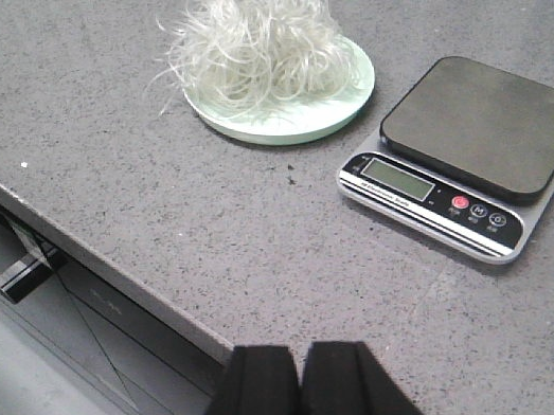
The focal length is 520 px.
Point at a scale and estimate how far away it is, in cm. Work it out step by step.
Pixel: (468, 158)
Edge pixels: (391, 111), (553, 192)
Span in the image = sqrt((553 - 391)^2 + (192 - 111)^2) = 181 px
Real span ≈ 14.1 cm
Distance from the camera = focal length * real span / span in the image = 520 * 14.1 / 181 = 40.5 cm
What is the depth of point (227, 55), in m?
0.444
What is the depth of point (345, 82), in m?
0.491
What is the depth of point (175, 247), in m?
0.394
